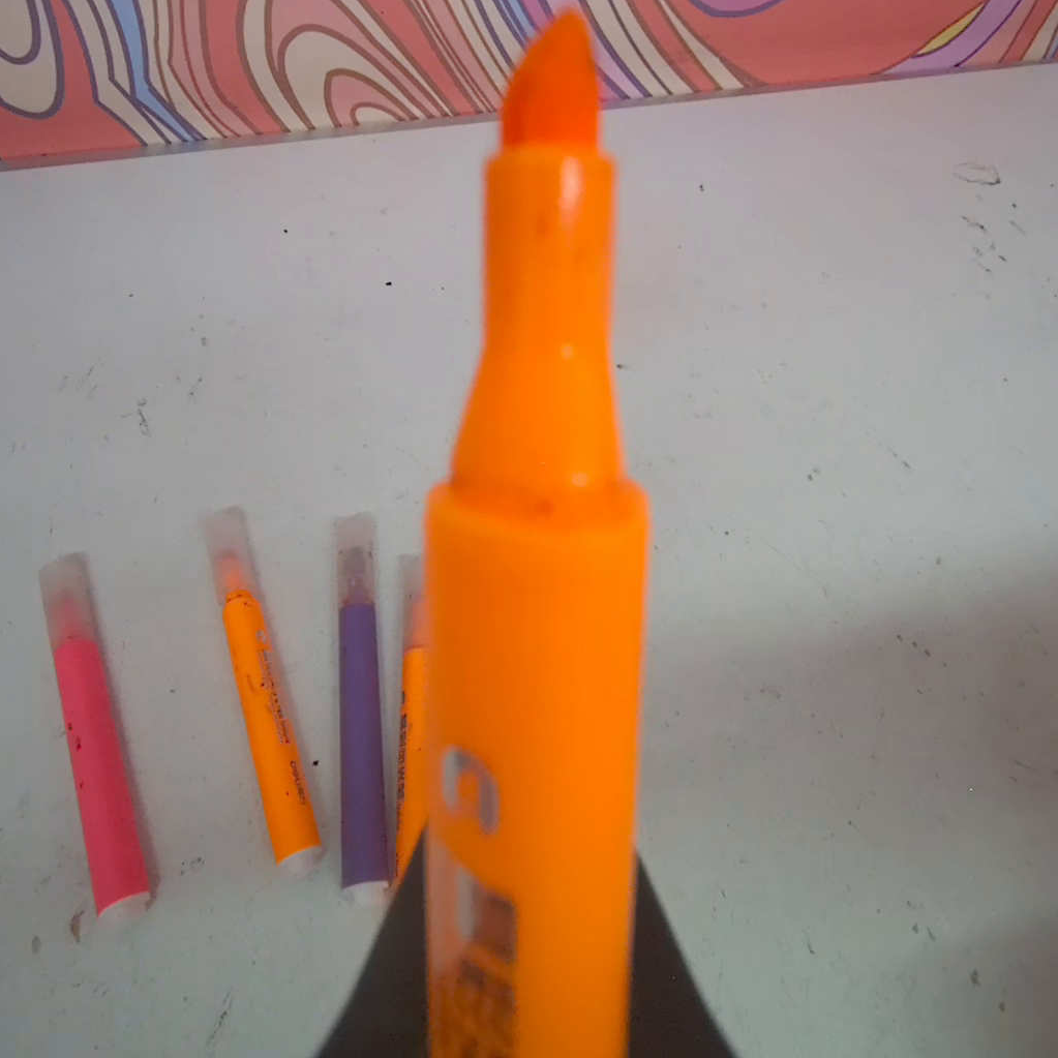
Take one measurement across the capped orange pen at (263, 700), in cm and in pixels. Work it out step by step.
Physical span ≈ 14.2 cm
Endpoints: (221, 511), (300, 860)
Span in pixels = √((300 − 221)² + (860 − 511)²) = 358 px
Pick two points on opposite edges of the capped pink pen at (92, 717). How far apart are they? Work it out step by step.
Physical span ≈ 13.4 cm
Endpoints: (66, 556), (125, 911)
Span in pixels = √((125 − 66)² + (911 − 556)²) = 360 px
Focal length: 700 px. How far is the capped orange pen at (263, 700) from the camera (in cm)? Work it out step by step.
Depth = focal length × physical span / span in pixels = 700 × 14.2 / 358 = 27.8 cm
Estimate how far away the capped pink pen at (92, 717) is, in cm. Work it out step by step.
Depth = focal length × physical span / span in pixels = 700 × 13.4 / 360 = 26.1 cm
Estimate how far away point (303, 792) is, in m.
0.248
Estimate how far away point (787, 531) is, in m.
0.319
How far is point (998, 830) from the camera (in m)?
0.255
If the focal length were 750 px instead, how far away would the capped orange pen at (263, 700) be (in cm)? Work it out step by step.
Depth = focal length × physical span / span in pixels = 750 × 14.2 / 358 = 29.7 cm
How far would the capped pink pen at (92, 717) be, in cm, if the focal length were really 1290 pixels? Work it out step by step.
Depth = focal length × physical span / span in pixels = 1290 × 13.4 / 360 = 48.0 cm
